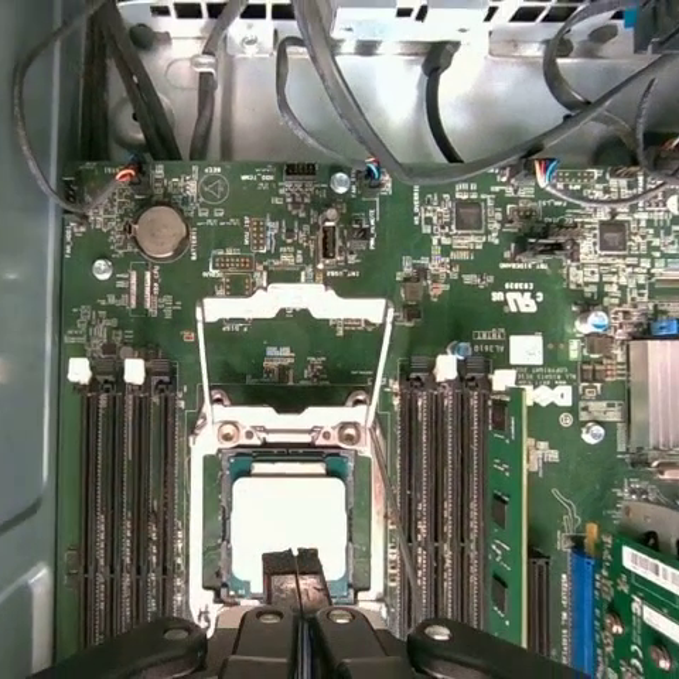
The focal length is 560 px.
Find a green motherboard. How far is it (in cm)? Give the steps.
Pixel: (463, 324)
Edges: (60, 407), (661, 426)
Apparent size = √((661 - 60)² + (426 - 407)²) = 601 px
Physical size ≈ 22.9 cm
Distance = focal length · physical size / apparent size = 560 · 22.9 / 601 = 21.3 cm
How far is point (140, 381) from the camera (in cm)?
20.7
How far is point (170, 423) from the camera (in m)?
0.219
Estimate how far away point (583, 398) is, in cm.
22.1
